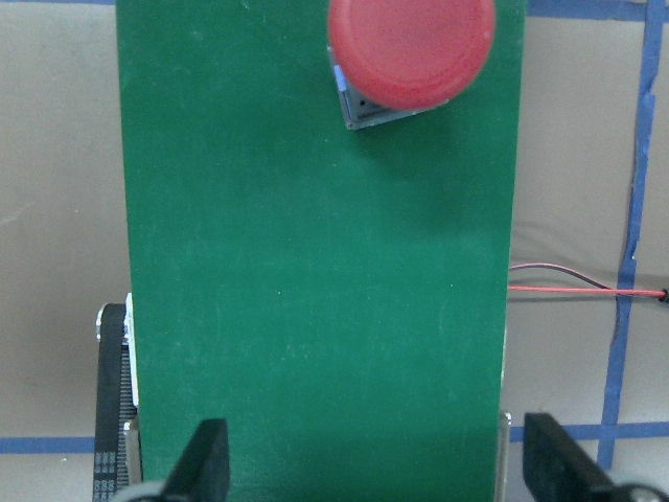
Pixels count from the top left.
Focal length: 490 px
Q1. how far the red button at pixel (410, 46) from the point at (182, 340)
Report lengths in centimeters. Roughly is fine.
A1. 14 cm.

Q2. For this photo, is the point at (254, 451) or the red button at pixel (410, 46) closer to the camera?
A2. The red button at pixel (410, 46).

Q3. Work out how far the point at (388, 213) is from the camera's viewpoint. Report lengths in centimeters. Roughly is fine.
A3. 19 cm.

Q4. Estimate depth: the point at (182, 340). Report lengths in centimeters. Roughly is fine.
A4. 19 cm.

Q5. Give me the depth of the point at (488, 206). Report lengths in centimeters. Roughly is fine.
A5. 19 cm.

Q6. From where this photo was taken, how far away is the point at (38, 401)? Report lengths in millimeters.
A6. 269 mm.

